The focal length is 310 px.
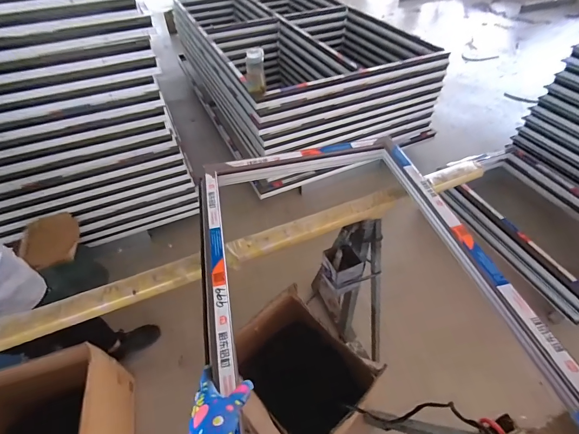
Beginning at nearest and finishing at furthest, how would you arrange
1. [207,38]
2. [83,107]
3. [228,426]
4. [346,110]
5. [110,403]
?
1. [228,426]
2. [110,403]
3. [83,107]
4. [346,110]
5. [207,38]

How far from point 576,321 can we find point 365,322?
946 mm

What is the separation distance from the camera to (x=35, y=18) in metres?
1.103

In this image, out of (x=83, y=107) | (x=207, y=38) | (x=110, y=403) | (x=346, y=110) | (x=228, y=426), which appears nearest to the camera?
(x=228, y=426)

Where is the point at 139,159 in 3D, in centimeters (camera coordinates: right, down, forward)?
(-74.4, -28.4, 156.4)

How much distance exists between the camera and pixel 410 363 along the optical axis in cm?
119.7

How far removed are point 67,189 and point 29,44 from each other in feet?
1.864

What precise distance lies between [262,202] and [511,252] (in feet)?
4.779

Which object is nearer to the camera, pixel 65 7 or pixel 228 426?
pixel 228 426

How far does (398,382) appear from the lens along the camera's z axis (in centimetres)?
120.0

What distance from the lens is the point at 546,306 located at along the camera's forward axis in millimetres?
1546

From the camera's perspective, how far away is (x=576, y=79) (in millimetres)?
1961

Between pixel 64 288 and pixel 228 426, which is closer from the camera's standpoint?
pixel 228 426

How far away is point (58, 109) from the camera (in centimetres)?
125.7

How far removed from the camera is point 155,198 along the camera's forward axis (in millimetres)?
1698

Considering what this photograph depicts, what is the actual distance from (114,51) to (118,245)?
1.049 m

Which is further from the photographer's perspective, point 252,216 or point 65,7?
point 252,216

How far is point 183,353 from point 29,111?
1.203 metres

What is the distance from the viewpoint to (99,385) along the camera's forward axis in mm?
1044

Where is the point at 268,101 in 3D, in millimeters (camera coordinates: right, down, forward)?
(-116, -629, 1713)

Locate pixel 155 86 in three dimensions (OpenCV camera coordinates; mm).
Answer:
(-600, -583, 1403)

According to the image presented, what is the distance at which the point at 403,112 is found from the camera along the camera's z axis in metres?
2.309

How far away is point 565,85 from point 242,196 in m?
2.214
